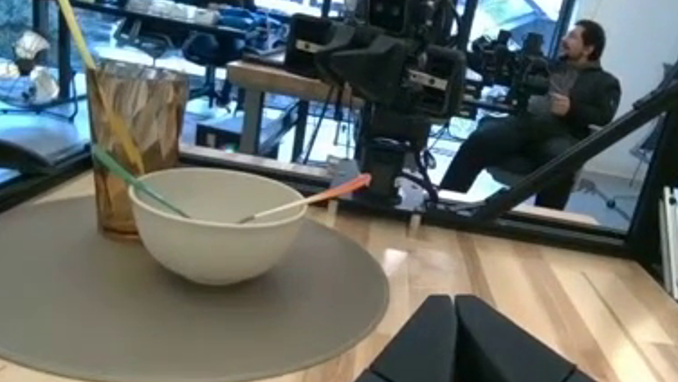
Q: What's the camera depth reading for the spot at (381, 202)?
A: 0.75 m
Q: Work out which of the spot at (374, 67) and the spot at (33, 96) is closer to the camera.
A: The spot at (374, 67)
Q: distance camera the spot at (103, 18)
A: 4.25 m
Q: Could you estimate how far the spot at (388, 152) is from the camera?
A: 0.75 m
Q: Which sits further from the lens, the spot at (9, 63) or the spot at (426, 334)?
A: The spot at (9, 63)
